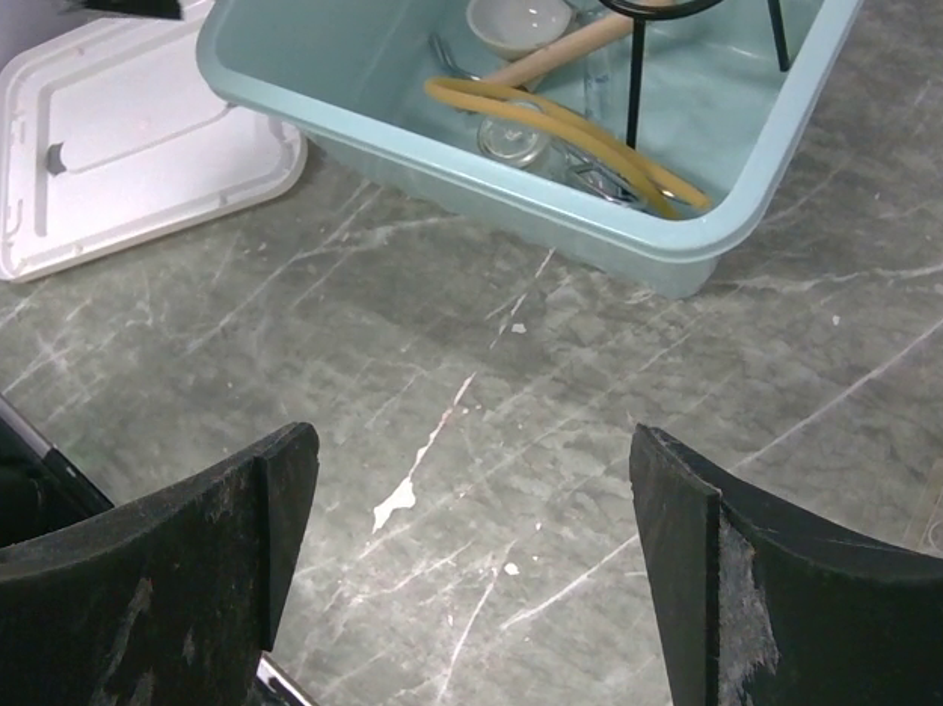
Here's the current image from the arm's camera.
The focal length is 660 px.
From the tips of the fingers, how far is it to the long tan rubber hose?
0.225 metres
